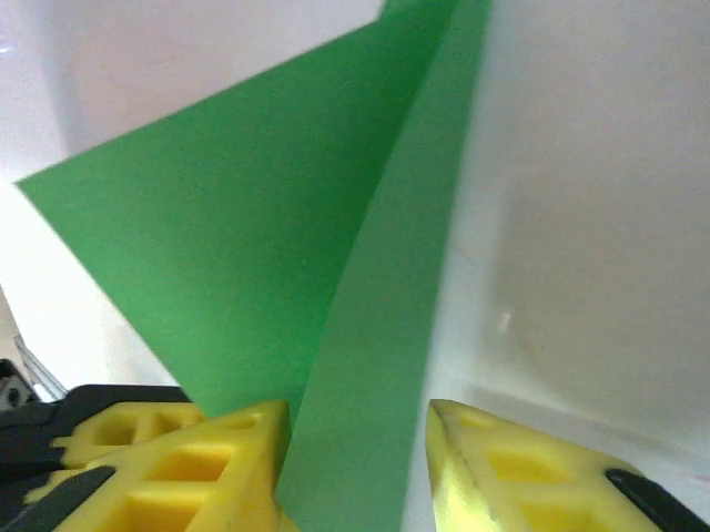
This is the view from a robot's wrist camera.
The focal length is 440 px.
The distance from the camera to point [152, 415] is 117 mm.
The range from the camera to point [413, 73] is 83 mm.
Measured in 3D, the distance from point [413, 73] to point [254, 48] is 57 mm.
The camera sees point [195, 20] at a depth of 130 mm.
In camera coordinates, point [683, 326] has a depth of 76 mm.
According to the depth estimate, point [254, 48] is 118 mm from the camera.
